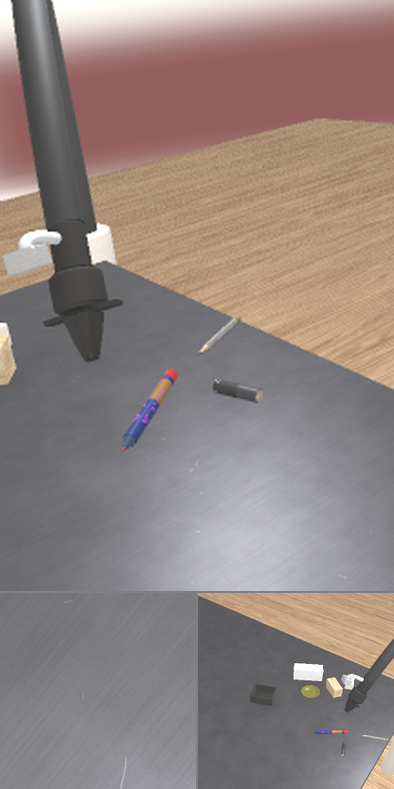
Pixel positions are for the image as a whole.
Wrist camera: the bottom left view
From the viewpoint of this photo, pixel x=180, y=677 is 12.8 cm away.
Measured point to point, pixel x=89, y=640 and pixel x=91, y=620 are 0.9 cm apart.
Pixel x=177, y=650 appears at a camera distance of 13.1 cm.
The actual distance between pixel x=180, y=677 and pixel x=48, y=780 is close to 6.5 cm.
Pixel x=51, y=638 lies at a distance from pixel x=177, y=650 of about 5.5 cm.
